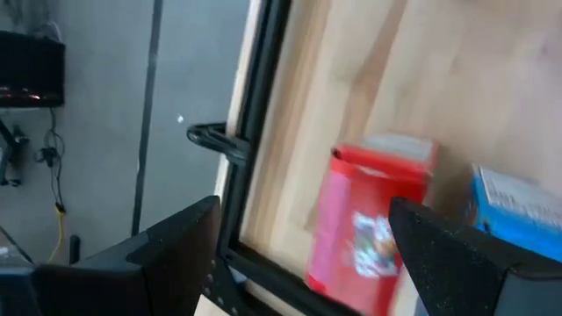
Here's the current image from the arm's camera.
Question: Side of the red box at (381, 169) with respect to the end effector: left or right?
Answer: Should be right.

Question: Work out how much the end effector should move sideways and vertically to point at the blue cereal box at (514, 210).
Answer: I'd say 8.2 cm right and 0.2 cm down.

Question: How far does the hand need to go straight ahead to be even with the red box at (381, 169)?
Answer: 0.8 cm forward.

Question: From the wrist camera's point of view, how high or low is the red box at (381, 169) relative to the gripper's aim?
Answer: Nudge it 1.3 cm up.

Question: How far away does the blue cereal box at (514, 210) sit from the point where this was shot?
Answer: I'd estimate 11.2 cm.

